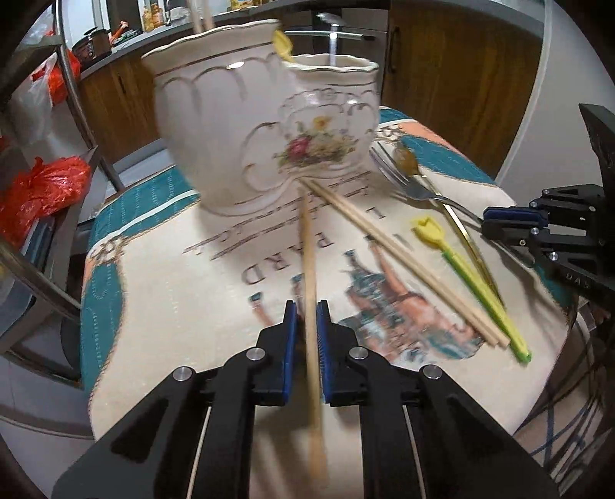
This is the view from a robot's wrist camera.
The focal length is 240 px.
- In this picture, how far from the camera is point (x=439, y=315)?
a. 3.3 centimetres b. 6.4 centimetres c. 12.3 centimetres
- c. 12.3 centimetres
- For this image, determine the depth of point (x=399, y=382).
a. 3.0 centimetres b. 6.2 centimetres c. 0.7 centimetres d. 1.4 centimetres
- b. 6.2 centimetres
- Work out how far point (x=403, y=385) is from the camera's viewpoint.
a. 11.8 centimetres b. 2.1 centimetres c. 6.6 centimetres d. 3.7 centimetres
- c. 6.6 centimetres
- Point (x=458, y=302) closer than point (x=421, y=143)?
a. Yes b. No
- a. Yes
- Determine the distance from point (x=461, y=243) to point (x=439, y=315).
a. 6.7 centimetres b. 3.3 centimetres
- a. 6.7 centimetres
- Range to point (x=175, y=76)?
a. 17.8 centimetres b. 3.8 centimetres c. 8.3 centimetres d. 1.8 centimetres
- c. 8.3 centimetres
